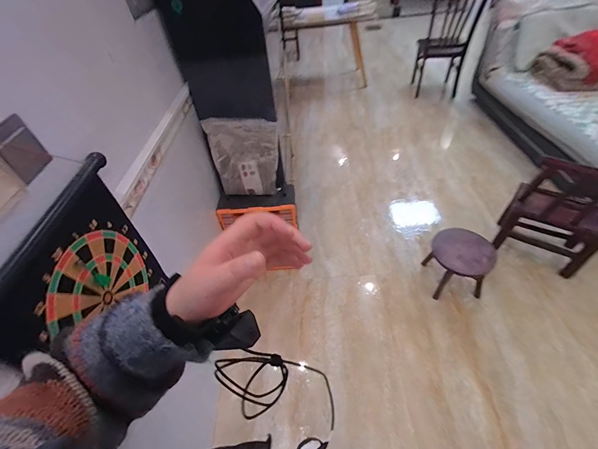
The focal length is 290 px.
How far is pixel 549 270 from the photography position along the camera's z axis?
164.1cm

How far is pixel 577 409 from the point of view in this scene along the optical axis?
45.31 inches

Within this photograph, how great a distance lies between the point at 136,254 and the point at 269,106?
3.055 ft

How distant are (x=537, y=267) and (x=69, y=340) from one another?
2113 millimetres

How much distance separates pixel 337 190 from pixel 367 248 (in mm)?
581

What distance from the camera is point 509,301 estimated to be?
5.231ft

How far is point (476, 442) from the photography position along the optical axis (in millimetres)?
1123

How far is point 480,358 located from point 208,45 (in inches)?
68.99

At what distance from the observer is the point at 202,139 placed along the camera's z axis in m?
1.290

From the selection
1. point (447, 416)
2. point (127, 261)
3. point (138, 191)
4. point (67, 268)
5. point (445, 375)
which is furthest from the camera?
point (445, 375)

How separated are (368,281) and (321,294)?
26.8 cm

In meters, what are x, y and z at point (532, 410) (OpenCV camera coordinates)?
(0.922, 0.734, 1.160)

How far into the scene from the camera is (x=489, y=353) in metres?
1.337

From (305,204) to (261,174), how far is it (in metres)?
0.840

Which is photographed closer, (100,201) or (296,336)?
(100,201)

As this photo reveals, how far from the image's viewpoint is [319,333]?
1.466 meters

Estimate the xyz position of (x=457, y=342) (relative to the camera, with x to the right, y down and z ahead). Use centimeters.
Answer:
(74.9, 55.5, 138.9)

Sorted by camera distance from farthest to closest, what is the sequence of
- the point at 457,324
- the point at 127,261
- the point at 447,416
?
the point at 457,324, the point at 447,416, the point at 127,261

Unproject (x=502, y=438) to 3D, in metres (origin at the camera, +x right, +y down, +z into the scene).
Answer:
(0.779, 0.821, 1.128)

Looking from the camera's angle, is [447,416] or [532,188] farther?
[532,188]

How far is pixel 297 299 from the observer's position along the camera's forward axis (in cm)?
164.3

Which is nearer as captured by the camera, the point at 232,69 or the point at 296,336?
the point at 232,69

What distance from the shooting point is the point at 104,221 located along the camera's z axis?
644 millimetres
